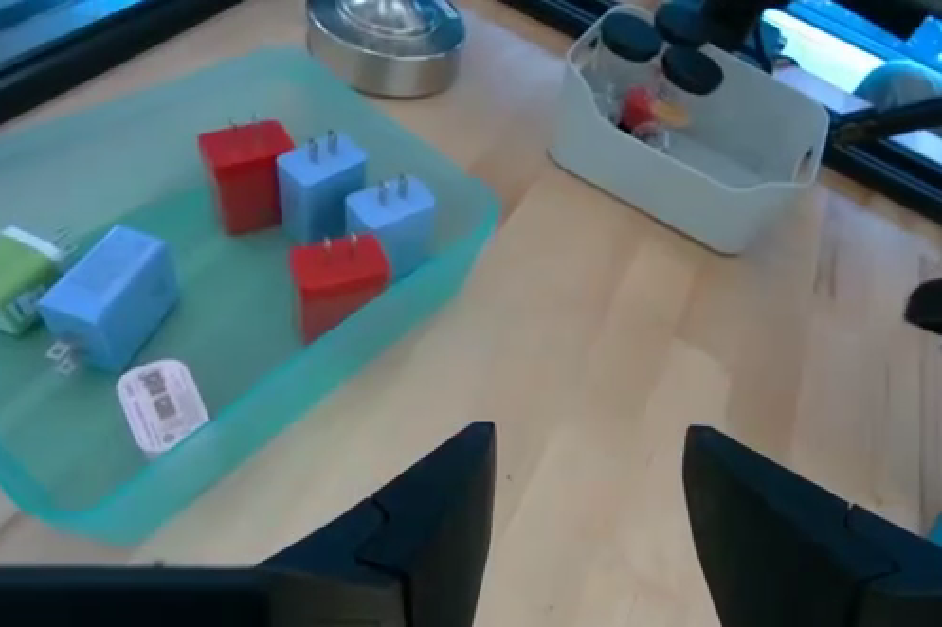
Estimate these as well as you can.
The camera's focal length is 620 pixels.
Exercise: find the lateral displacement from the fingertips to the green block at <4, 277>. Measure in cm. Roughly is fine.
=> For the green block at <4, 277>: 26 cm left.
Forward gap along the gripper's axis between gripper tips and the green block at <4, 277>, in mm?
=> 180 mm in the pointing direction.
